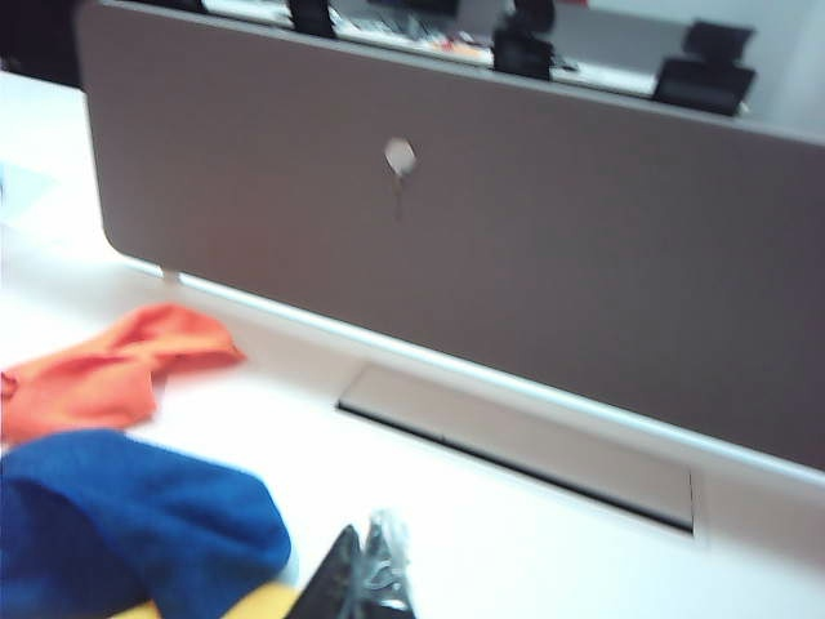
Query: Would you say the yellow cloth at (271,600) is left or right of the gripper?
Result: I'd say left.
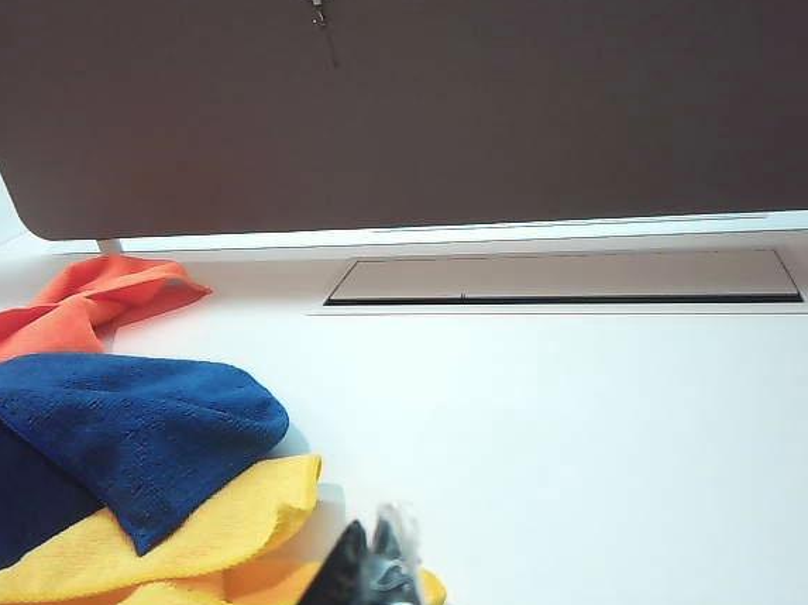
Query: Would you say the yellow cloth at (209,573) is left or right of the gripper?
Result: I'd say left.
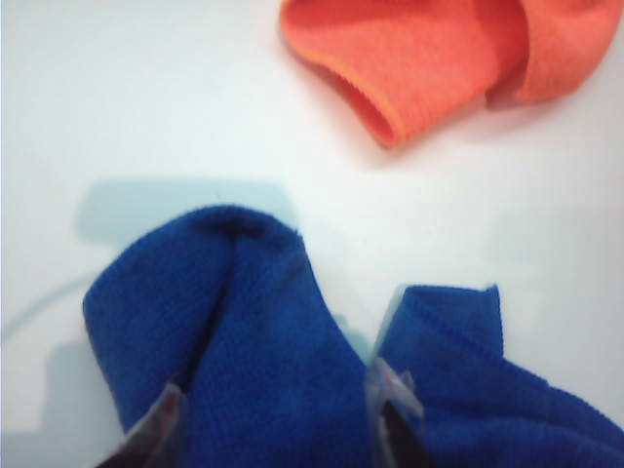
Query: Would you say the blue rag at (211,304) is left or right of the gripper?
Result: I'd say left.
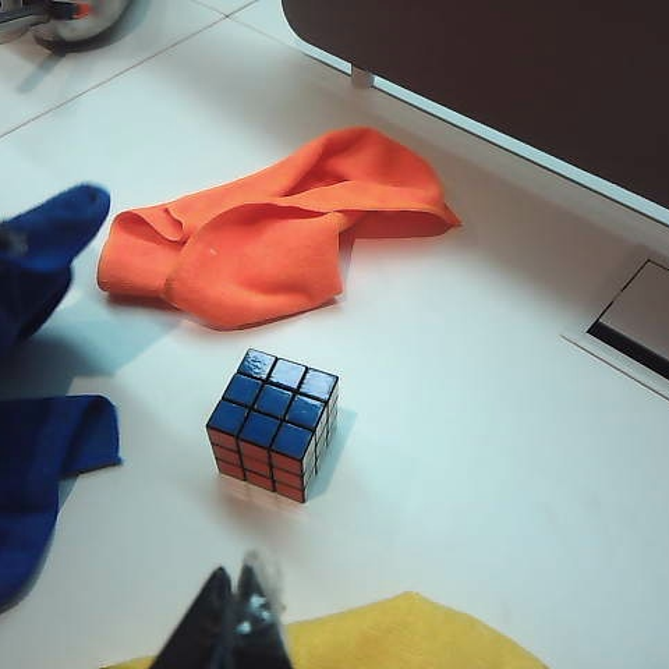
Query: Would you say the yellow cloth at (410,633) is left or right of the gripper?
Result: I'd say right.
